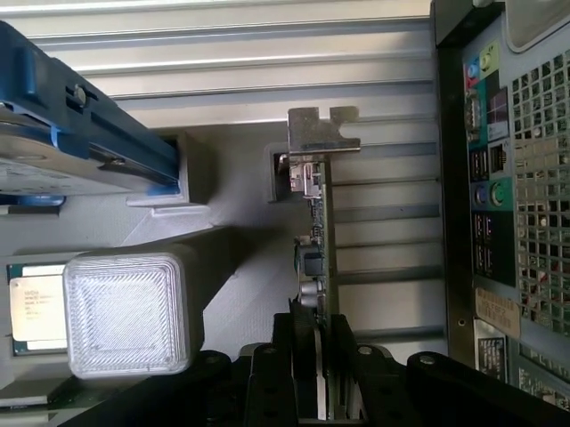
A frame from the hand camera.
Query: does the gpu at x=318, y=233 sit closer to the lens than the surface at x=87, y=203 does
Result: Yes.
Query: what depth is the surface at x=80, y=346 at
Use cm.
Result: About 8.0cm from the camera.
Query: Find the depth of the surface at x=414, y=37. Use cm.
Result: 22.1cm.
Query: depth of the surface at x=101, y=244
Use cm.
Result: Approximately 21.7cm.
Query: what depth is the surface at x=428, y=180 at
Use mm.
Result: 223mm.
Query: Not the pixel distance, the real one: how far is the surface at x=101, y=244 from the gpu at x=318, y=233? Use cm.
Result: I'd say 14.3cm.
